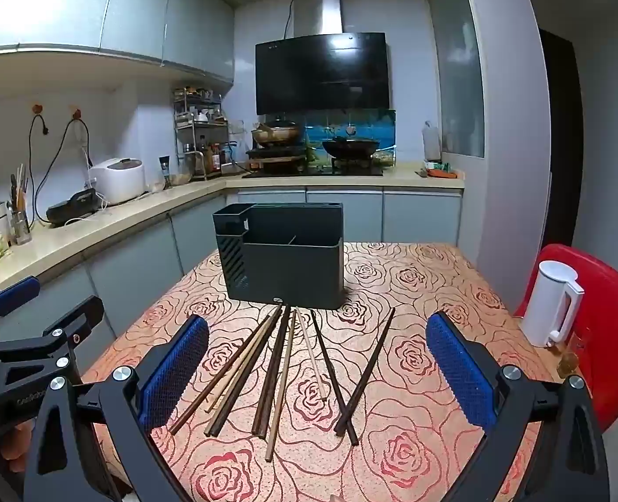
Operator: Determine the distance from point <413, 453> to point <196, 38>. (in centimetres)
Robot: I'd say 188.0 centimetres.
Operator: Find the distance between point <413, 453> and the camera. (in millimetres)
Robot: I'd estimate 192 millimetres.
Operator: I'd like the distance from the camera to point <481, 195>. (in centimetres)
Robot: Around 87.1 centimetres.
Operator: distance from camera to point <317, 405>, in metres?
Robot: Maybe 0.265 metres.
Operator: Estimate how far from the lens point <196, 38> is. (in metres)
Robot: It's roughly 1.121 metres from the lens.
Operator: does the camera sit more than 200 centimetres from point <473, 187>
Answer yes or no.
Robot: No.
